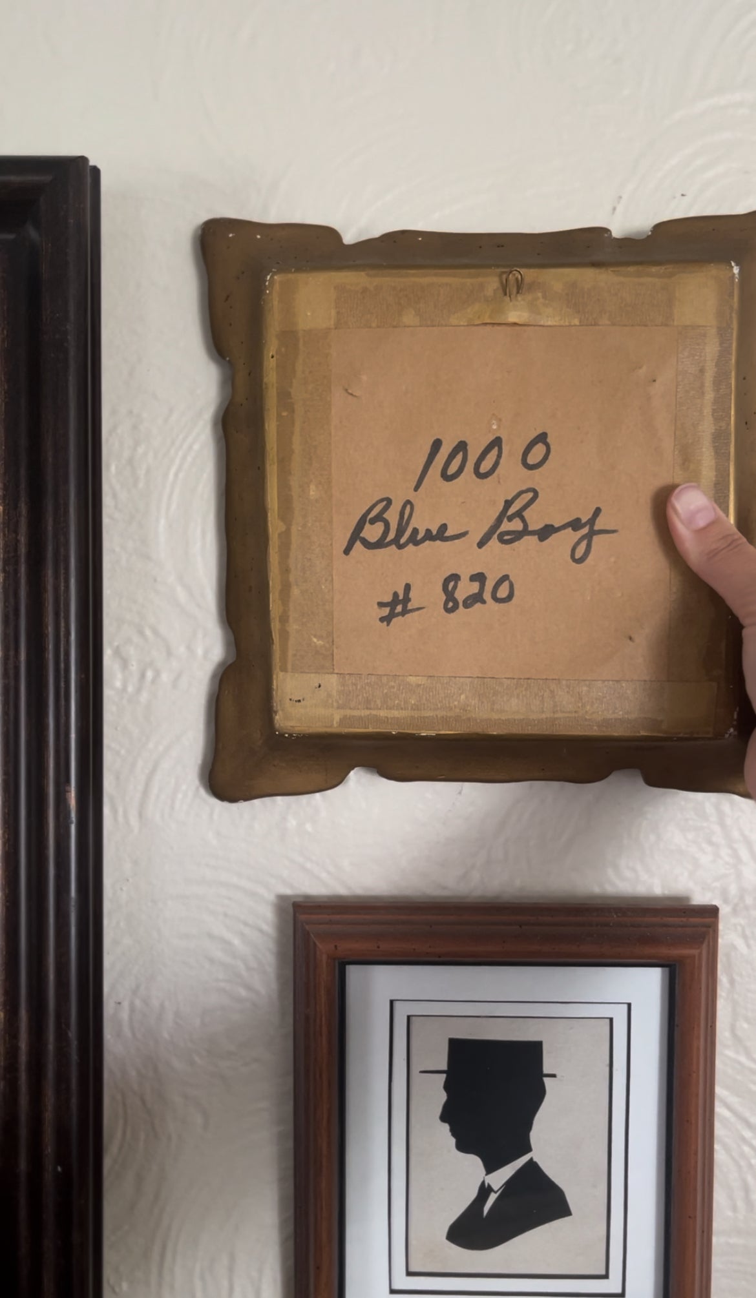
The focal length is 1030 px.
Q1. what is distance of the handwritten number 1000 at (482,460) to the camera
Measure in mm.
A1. 329 millimeters

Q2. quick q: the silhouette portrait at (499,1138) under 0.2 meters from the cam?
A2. no

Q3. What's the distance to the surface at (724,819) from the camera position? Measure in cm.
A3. 33.9 centimeters

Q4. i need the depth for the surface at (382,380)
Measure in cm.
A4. 32.9 centimeters

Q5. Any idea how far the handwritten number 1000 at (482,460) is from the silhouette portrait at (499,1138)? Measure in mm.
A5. 219 millimeters

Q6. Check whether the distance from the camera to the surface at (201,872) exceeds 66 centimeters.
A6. no

